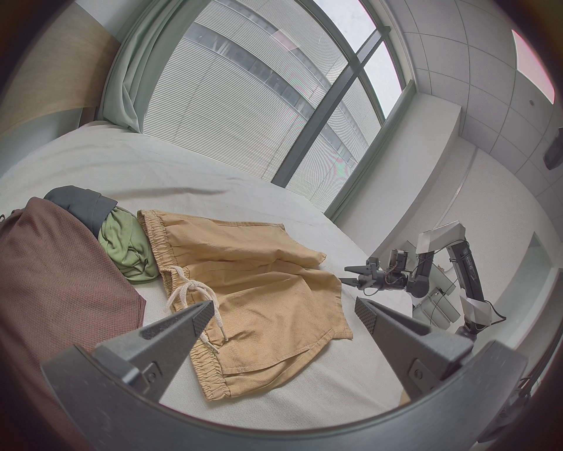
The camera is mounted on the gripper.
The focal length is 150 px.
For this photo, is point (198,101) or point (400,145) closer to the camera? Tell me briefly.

In the comparison between point (198,101) and point (400,145), the closer to the camera is point (198,101).

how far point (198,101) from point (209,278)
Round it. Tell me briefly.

The direct distance between point (198,101) and point (209,278) works out to 113 cm.

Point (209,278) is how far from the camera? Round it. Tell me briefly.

The distance from the camera to point (209,278) is 22 cm.

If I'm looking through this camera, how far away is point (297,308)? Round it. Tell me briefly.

The distance from the camera to point (297,308) is 29 cm.

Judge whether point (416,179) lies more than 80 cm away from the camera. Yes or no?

yes

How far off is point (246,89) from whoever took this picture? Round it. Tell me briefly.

The depth of point (246,89) is 82 cm.

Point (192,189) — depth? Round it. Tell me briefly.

In camera coordinates, point (192,189) has a depth of 44 cm.

